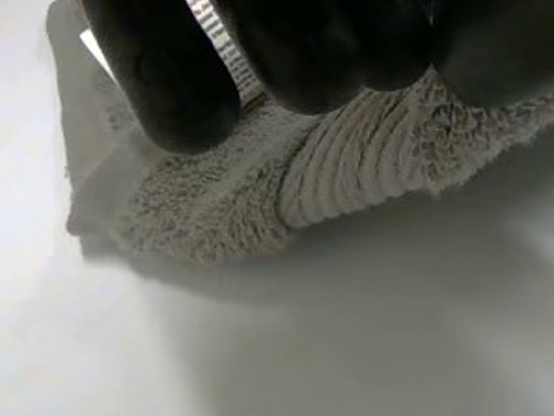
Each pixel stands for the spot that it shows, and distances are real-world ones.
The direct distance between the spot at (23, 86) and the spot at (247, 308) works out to 25 centimeters.
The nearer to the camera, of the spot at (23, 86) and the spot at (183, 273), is the spot at (183, 273).
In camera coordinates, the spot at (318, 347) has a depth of 29 centimeters.
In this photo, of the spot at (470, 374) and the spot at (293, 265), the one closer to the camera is the spot at (470, 374).
